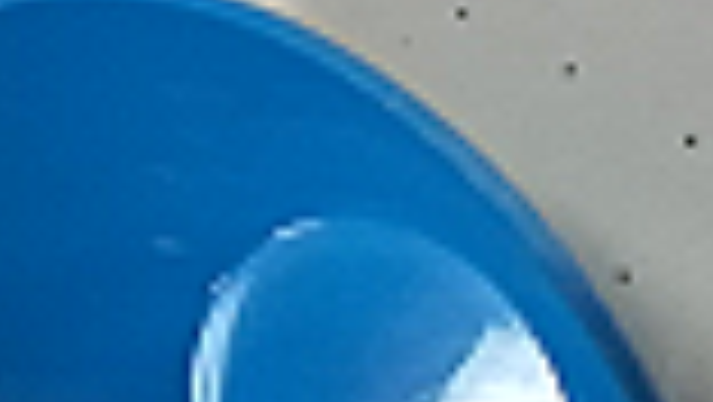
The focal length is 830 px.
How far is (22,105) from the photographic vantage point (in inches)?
5.70

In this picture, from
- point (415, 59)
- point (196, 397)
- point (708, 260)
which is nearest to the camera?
point (708, 260)

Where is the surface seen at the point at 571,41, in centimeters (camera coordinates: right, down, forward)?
(3.6, -2.7, 13.6)

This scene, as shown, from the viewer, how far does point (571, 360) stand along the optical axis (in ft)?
0.28

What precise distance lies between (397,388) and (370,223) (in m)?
0.03

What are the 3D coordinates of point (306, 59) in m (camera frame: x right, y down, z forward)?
(-0.006, -0.018, 0.110)

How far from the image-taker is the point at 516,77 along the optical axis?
0.14 metres

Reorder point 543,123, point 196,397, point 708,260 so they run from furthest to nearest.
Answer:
point 196,397
point 543,123
point 708,260

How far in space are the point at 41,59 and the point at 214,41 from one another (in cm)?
3.2

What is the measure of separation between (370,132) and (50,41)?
0.05 m

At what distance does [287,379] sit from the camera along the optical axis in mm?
181

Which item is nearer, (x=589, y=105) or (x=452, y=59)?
(x=589, y=105)

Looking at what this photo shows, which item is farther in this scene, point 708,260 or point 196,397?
point 196,397

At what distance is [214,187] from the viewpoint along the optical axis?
0.16m

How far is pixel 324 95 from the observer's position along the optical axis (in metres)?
0.12

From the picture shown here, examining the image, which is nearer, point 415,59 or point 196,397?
point 415,59

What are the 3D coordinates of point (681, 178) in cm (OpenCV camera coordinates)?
(5.1, -0.4, 12.3)

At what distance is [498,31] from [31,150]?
83mm

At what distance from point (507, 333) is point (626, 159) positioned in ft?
0.12

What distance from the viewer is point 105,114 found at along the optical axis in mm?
145

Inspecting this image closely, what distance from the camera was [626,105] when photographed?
0.13 meters

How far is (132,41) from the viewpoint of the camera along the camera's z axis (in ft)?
0.41

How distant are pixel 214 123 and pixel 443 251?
44 mm
